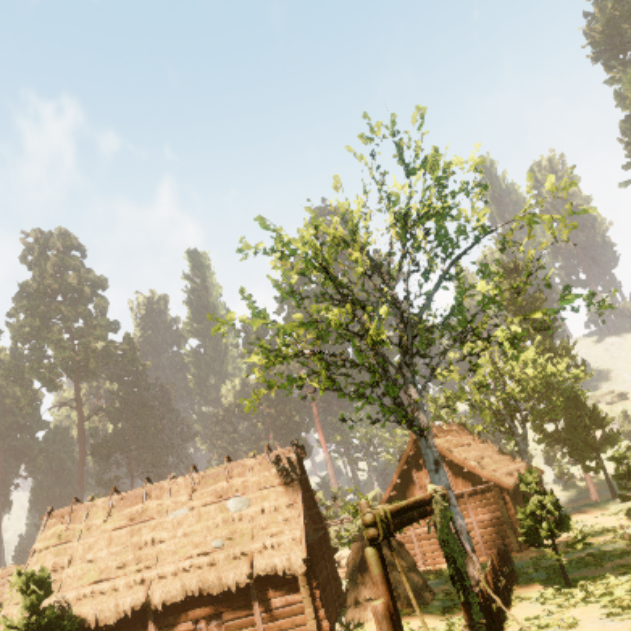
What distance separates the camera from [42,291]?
7743cm

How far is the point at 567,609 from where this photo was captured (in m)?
12.8

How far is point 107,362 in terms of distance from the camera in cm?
7712

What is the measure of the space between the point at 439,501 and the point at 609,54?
89976mm

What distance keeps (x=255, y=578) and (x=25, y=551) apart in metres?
74.1

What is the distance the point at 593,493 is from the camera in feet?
148

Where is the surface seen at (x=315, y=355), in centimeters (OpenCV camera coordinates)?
(-1, 173, 2090)

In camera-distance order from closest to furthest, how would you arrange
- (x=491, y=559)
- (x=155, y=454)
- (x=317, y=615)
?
(x=491, y=559) → (x=317, y=615) → (x=155, y=454)

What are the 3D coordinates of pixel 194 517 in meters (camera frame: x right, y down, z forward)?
(-5.18, 8.70, 21.74)

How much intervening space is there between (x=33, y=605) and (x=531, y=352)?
3071cm

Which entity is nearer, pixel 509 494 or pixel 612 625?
pixel 612 625

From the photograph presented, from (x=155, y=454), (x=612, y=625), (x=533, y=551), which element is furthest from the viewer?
(x=155, y=454)

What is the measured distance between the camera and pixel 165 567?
1971cm

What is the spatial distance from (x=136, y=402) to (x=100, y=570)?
190ft

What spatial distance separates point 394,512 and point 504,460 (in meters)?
28.1

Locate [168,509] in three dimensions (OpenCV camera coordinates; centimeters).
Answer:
(-658, 876, 2281)

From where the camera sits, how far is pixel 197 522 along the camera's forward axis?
21604mm

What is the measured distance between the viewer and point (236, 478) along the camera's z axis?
23.4 meters

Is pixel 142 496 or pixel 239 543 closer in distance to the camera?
pixel 239 543

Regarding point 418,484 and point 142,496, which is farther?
point 418,484

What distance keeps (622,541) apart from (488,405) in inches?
600

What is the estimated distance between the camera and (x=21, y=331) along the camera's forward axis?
71.9 m

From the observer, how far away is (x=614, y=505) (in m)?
34.6
